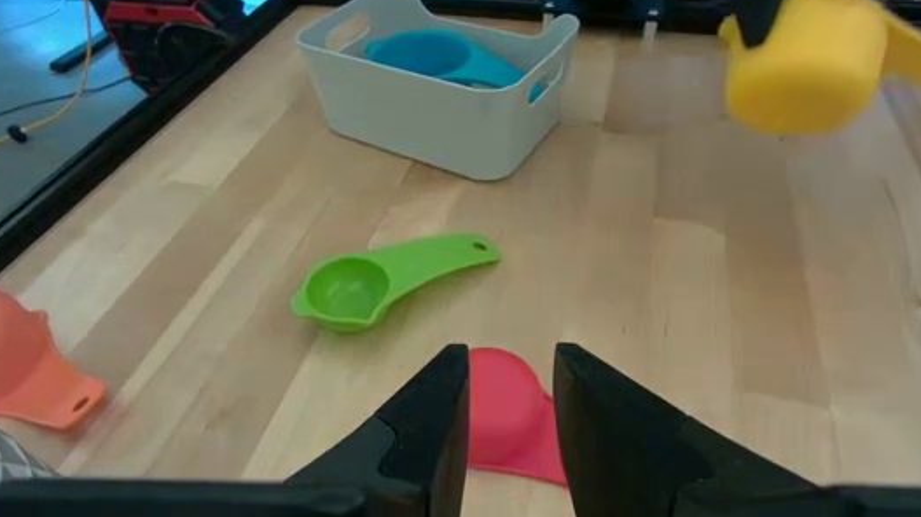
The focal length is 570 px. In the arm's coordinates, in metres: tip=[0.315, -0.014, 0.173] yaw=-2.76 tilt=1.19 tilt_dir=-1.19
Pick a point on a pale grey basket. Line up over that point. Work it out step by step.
Pale grey basket: at (460, 128)
Where the gripper would land: below the image
Error right in the image ≈ -0.008 m
Error up in the image ≈ 0.293 m
Image right, in the arm's axes = (cos(yaw), sin(yaw)) = (cos(-2.76), sin(-2.76)) = (-0.928, -0.372)
Image up, in the arm's axes = (-sin(yaw), cos(yaw)) = (0.372, -0.928)
Move = error right * image right + error up * image up = -0.008 * (-0.928, -0.372) + 0.293 * (0.372, -0.928) = (0.116, -0.269) m
Goal = tip + move = (0.315, -0.014) + (0.116, -0.269) = (0.431, -0.283) m
Distance to move = sqrt(0.116^2 + (-0.269)^2) = 0.293 m
Already lined up (within 0.02 m)? 0.293 >= 0.02, so no
